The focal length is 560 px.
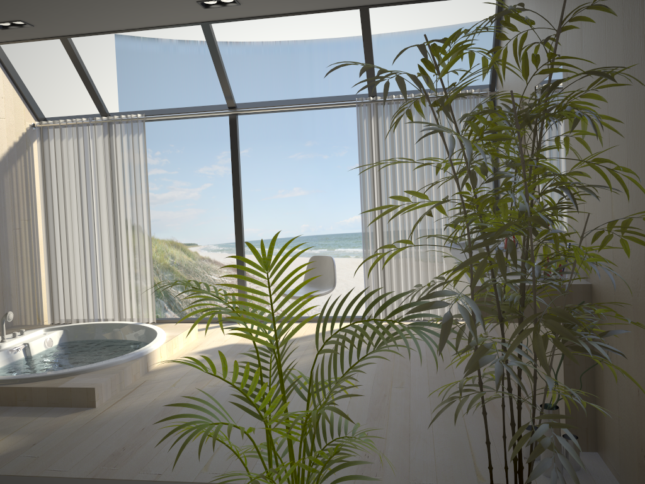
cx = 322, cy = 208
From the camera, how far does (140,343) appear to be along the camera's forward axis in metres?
4.83

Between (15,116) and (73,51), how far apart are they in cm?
94

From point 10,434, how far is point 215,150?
41.6ft

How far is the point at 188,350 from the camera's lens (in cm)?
458

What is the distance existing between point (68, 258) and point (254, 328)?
207cm

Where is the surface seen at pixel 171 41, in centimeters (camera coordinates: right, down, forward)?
(-403, -447, 1491)

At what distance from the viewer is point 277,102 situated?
5.40 meters

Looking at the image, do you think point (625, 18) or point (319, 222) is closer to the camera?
point (625, 18)

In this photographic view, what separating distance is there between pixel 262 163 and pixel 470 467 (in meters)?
13.6

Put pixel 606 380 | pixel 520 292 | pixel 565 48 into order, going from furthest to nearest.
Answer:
pixel 565 48 → pixel 606 380 → pixel 520 292

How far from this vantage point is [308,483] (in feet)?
5.25

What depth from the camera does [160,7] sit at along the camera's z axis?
4382 millimetres

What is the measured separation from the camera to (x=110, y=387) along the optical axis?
140 inches

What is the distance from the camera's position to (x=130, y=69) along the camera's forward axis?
1443cm

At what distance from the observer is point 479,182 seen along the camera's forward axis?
5.04 metres

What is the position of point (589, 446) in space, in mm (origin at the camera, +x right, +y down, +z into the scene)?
(1222, 1090, 2555)

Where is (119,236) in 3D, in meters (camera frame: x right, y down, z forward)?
(-2.04, 0.28, 5.61)

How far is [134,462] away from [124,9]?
3335 mm

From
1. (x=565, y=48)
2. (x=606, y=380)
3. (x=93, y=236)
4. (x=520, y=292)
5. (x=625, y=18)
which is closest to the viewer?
(x=520, y=292)

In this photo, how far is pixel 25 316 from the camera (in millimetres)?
5445

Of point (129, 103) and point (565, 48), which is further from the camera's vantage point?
point (129, 103)

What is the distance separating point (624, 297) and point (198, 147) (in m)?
14.0
